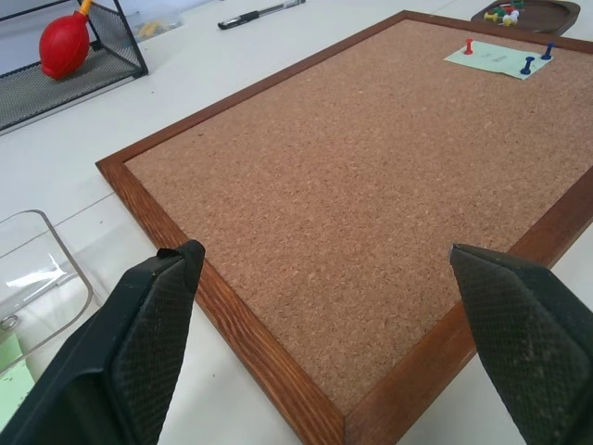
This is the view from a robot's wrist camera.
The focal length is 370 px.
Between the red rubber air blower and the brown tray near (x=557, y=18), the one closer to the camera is the brown tray.
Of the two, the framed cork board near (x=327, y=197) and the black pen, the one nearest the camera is the framed cork board.
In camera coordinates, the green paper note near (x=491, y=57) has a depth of 327 mm.
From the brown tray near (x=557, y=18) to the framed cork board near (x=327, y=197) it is 342 mm.
